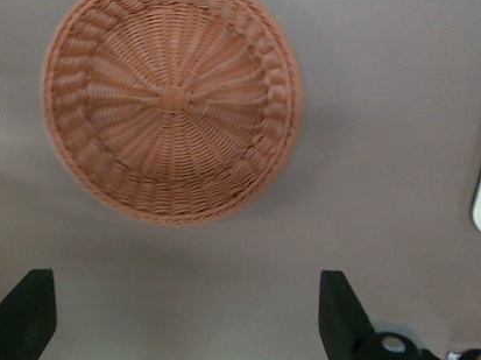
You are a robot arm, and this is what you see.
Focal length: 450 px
- move to the basket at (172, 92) in tool frame: 5 cm to the left, 4 cm up, 39 cm forward
